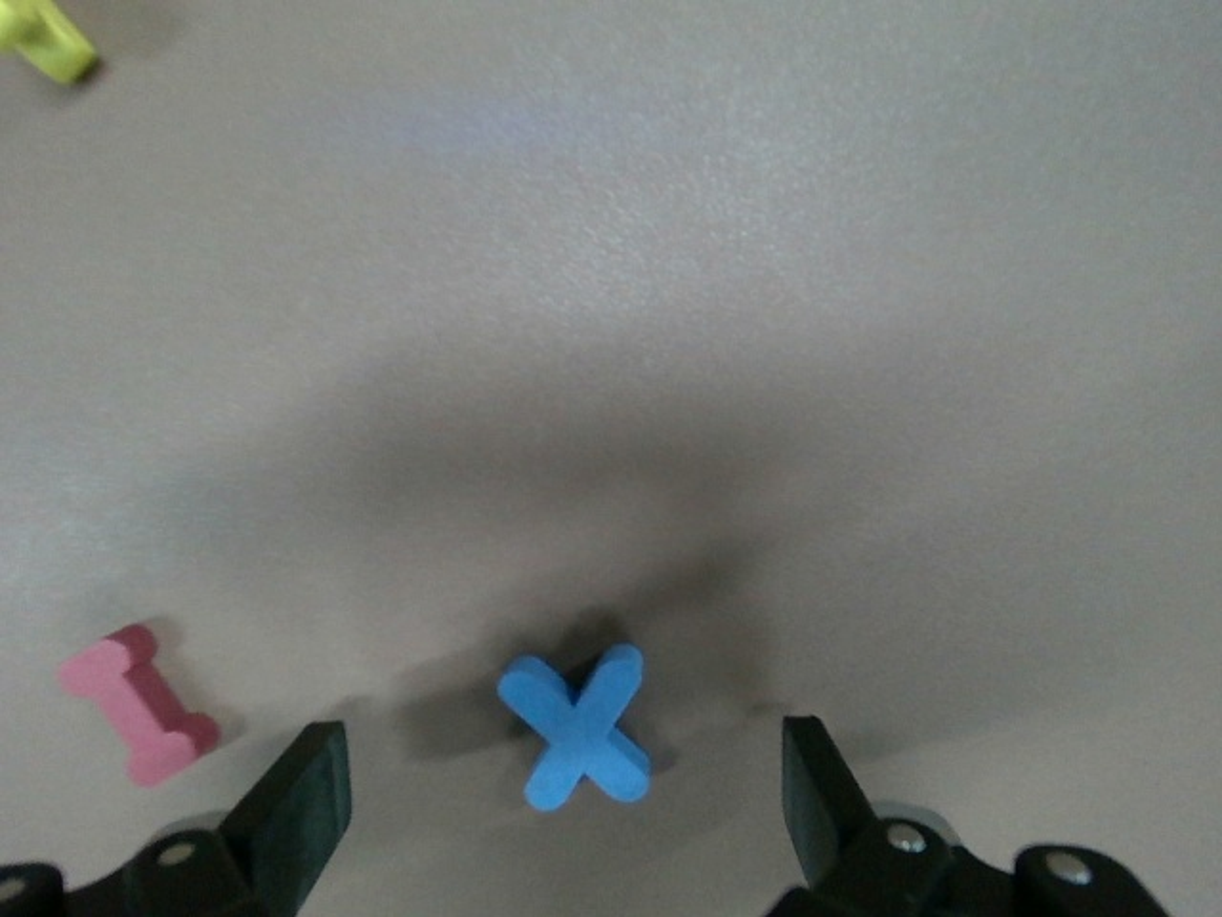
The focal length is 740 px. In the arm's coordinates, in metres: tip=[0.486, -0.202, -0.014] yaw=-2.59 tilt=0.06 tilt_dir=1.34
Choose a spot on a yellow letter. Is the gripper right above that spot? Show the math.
Yellow letter: pixel (42, 39)
Spot straight below the gripper: (566, 730)
Gap right in the image ≈ -0.085 m
Gap up in the image ≈ 0.137 m
Image right, in the arm's axes = (cos(yaw), sin(yaw)) = (cos(-2.59), sin(-2.59)) = (-0.852, -0.524)
Image up, in the arm's axes = (-sin(yaw), cos(yaw)) = (0.524, -0.852)
Move = gap right × image right + gap up × image up = -0.085 × (-0.852, -0.524) + 0.137 × (0.524, -0.852) = (0.144, -0.072) m
New position = tip + move = (0.486, -0.202) + (0.144, -0.072) = (0.630, -0.274) m
Distance to move = √(0.144² + (-0.072)²) = 0.161 m
Lined up (within 0.02 m)? 0.161 ≥ 0.02, so no
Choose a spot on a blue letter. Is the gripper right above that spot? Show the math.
Blue letter: pixel (575, 726)
Spot straight below the gripper: (566, 730)
Gap right in the image ≈ 0.003 m
Gap up in the image ≈ 0.009 m
Image right, in the arm's axes = (cos(yaw), sin(yaw)) = (cos(-2.59), sin(-2.59)) = (-0.852, -0.524)
Image up, in the arm's axes = (-sin(yaw), cos(yaw)) = (0.524, -0.852)
Move = gap right × image right + gap up × image up = 0.003 × (-0.852, -0.524) + 0.009 × (0.524, -0.852) = (0.002, -0.009) m
New position = tip + move = (0.486, -0.202) + (0.002, -0.009) = (0.488, -0.211) m
Distance to move = √(0.002² + (-0.009)²) = 0.009 m
Lined up (within 0.02 m)? 0.009 < 0.02, so yes
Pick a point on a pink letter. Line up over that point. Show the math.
Pink letter: pixel (136, 702)
Spot straight below the gripper: (566, 730)
Gap right in the image ≈ -0.087 m
Gap up in the image ≈ 0.013 m
Image right, in the arm's axes = (cos(yaw), sin(yaw)) = (cos(-2.59), sin(-2.59)) = (-0.852, -0.524)
Image up, in the arm's axes = (-sin(yaw), cos(yaw)) = (0.524, -0.852)
Move = gap right × image right + gap up × image up = -0.087 × (-0.852, -0.524) + 0.013 × (0.524, -0.852) = (0.081, 0.035) m
New position = tip + move = (0.486, -0.202) + (0.081, 0.035) = (0.567, -0.167) m
Distance to move = √(0.081² + 0.035²) = 0.088 m
Lined up already (within 0.02 m)? 0.088 ≥ 0.02, so no
